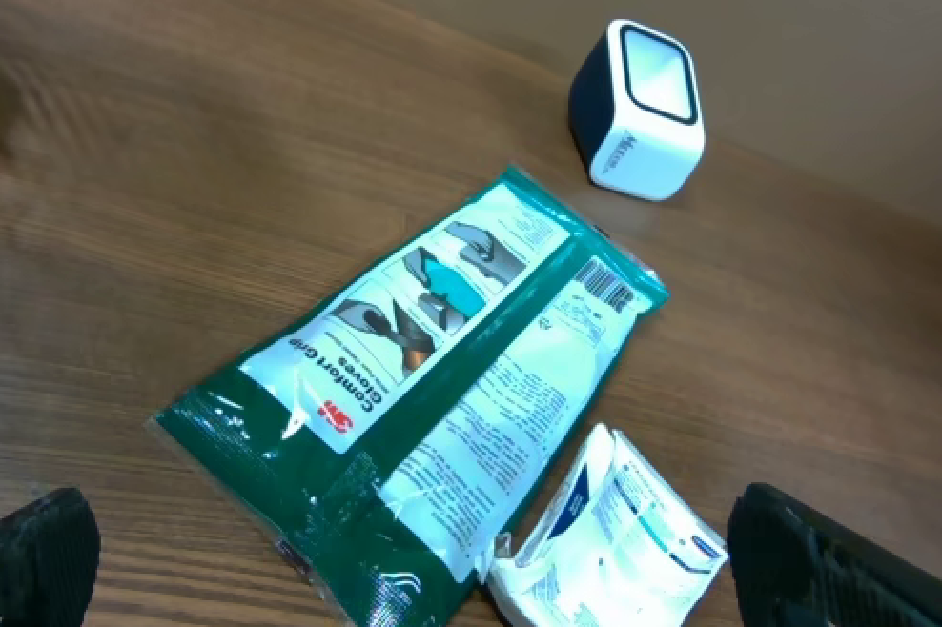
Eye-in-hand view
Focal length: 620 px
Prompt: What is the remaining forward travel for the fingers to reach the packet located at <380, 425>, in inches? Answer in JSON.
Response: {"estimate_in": 5.8}

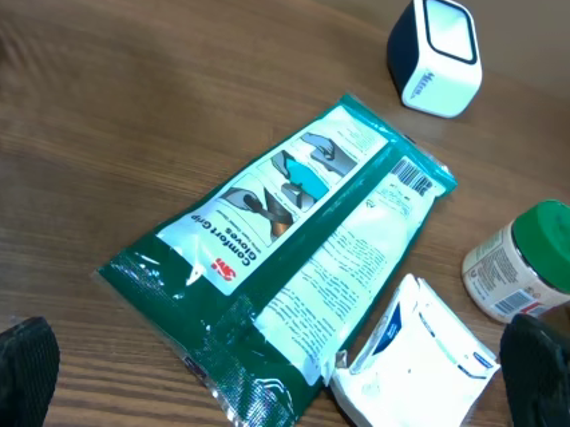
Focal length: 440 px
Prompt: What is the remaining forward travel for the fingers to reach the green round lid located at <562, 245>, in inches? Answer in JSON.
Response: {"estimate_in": 7.0}

